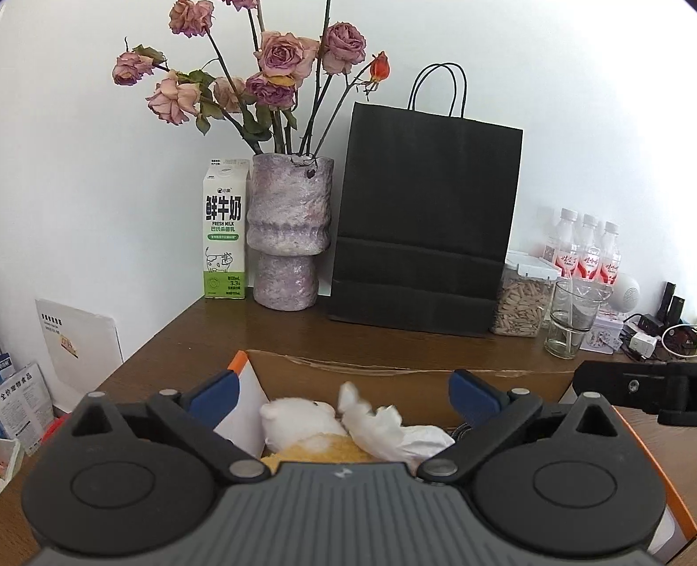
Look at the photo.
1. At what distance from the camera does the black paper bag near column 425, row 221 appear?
0.453 m
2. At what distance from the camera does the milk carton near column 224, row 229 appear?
0.494 m
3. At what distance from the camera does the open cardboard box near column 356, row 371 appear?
0.263 m
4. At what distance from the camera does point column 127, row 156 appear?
0.556 m
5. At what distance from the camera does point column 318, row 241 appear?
0.485 m
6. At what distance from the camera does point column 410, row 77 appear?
0.474 m
